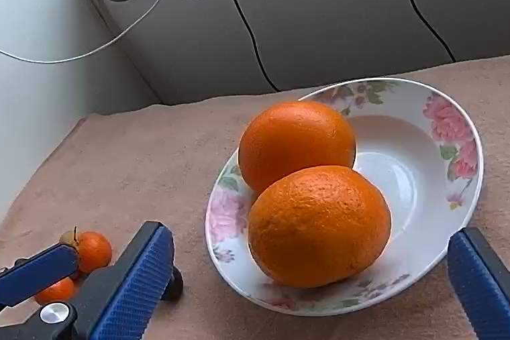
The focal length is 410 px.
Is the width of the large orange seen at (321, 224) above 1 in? Yes
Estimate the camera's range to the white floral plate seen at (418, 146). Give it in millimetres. ~262 mm
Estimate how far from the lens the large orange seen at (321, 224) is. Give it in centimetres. ~17.5 cm
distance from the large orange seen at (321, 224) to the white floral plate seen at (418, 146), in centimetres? ~11.2 cm
